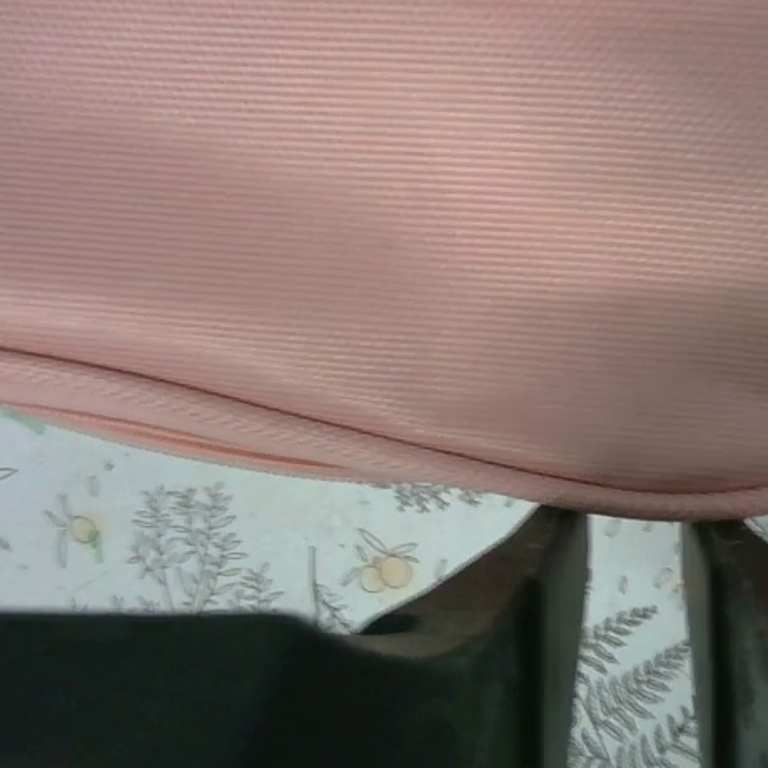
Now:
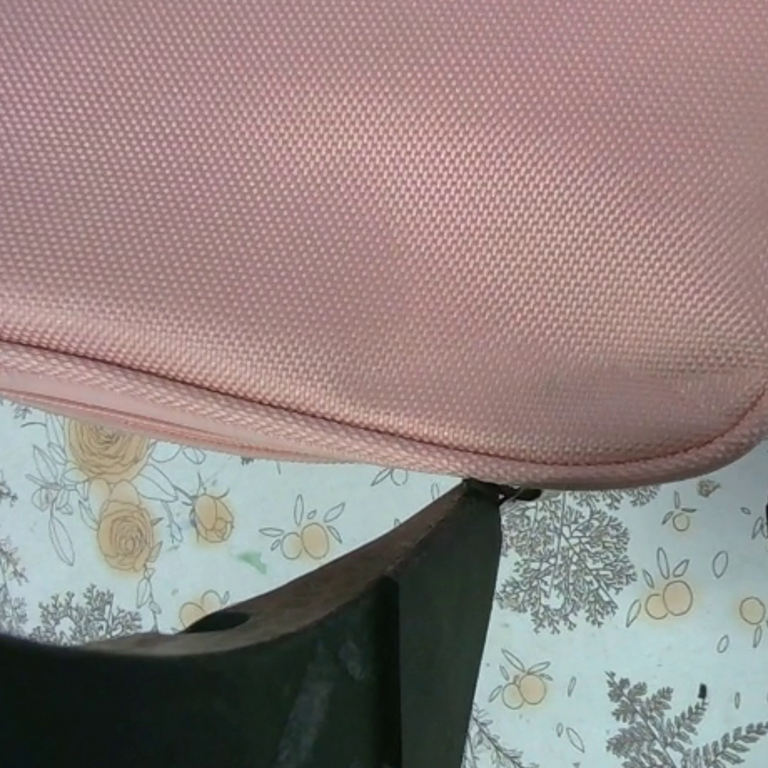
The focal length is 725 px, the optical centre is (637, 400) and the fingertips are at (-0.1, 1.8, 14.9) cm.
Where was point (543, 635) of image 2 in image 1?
[409, 514]
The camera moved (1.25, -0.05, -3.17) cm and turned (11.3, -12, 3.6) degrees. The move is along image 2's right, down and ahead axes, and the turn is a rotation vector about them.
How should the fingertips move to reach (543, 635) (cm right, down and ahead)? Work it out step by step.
Same point in image 1: (409, 514)
Lens distortion: small
Corrected for the turn = (409, 514) rotated by (-11.3, 12, -3.6) degrees = (573, 669)
Shift in y = 669 - 635 = 34 px
Pixels from centre = 669 - 400 = 269 px
Depth = (focal length × move down - pixels from centre × move ahead) / shift = (725 × (-0.05) - 269 × (-3.17)) / 34 = (-36.25 - (-852.73)) / 34 = 816.48 / 34 = 24.0 cm
Right of the camera = (x - centre x) × depth / focal length = (543 - 637) × 24.0 / 725 = -3.1 cm
Down from the camera = (y - centre y) × depth / focal length = (635 - 400) × 24.0 / 725 = 7.8 cm
From the fingertips = (right, down, depth) - fingertips = (-3.1, 7.8, 24.0) - (-0.1, 1.8, 14.9) = (-3.0, 6.0, 9.1) cm
Between the fingers? no
